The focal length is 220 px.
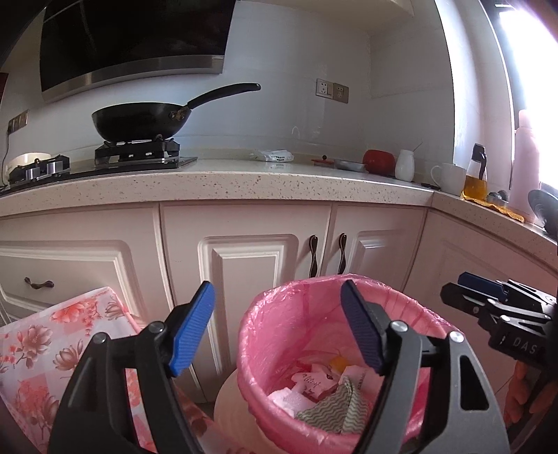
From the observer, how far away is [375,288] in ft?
0.901

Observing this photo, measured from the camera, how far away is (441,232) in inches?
16.32

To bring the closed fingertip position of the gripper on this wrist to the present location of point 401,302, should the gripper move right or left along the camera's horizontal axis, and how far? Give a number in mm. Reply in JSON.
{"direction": "right", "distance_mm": 169}

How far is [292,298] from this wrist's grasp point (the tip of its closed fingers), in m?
0.152

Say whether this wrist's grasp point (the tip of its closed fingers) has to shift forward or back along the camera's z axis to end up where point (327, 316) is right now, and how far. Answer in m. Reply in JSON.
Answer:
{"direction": "forward", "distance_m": 0.171}

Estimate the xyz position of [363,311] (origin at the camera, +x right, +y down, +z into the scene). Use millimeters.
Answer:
(38, 37, 87)

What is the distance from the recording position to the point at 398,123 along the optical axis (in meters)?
0.743

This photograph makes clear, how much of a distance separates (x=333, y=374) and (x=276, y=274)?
21.2 cm

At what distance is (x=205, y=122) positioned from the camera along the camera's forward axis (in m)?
0.742

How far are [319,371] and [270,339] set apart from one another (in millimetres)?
143

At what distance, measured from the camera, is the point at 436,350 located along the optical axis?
0.062m

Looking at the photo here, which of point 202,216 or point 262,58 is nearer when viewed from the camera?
point 202,216

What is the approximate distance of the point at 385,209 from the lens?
1.339 feet

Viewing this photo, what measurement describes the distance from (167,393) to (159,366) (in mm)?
13

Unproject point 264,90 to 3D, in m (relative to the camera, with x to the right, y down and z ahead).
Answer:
(-0.056, -0.573, 0.758)

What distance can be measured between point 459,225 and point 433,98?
21.38 inches

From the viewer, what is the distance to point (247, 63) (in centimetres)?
69.2

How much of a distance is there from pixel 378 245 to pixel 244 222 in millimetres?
303

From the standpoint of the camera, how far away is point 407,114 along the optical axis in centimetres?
68.5

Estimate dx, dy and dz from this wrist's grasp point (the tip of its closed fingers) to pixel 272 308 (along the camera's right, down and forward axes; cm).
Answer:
(-0.6, 5.9, 11.4)

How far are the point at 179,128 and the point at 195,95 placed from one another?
0.319m

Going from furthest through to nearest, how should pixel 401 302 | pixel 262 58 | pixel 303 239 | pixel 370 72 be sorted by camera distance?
pixel 370 72
pixel 262 58
pixel 303 239
pixel 401 302

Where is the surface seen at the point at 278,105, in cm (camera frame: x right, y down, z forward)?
(0.1, -51.7, 79.7)

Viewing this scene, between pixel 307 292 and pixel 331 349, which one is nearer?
pixel 307 292

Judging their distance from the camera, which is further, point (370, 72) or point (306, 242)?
point (370, 72)

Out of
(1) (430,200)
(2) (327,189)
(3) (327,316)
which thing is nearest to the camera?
(3) (327,316)

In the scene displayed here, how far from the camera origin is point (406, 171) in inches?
24.41
